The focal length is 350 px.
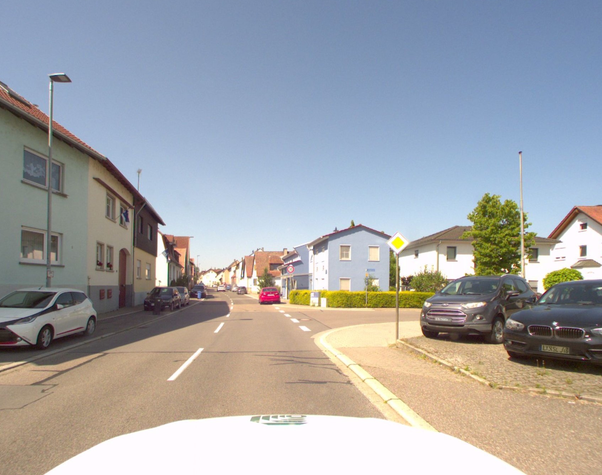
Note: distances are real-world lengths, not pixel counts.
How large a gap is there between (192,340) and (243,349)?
2.08 metres

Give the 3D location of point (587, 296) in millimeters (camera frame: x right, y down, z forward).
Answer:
(6184, 1312, 7971)

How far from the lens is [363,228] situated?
99.8 ft

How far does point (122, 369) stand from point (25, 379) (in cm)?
153

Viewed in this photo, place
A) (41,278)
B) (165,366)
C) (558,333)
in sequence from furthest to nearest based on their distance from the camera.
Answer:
(41,278) → (165,366) → (558,333)

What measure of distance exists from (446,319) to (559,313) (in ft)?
8.14

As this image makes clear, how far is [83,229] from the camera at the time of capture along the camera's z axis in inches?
584

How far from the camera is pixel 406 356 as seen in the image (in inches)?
282

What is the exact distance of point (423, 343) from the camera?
8087 mm

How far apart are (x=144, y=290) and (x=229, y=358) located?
2196 cm

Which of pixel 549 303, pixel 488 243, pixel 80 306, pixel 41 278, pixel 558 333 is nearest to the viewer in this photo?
pixel 558 333

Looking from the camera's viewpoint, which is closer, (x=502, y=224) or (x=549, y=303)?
(x=549, y=303)

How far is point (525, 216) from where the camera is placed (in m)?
16.0

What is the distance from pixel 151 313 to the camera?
18061 millimetres

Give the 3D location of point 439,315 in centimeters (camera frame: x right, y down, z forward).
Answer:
(326, 188, 839)

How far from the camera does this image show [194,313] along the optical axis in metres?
19.3

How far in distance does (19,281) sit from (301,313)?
44.3 feet

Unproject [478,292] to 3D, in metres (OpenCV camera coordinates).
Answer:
(4.91, 1.58, 10.01)

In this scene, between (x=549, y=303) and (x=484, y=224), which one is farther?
(x=484, y=224)

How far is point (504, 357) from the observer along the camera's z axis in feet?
21.5

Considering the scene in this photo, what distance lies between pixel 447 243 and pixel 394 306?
1069 cm

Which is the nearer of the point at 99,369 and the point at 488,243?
the point at 99,369

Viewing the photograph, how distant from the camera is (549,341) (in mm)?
5512
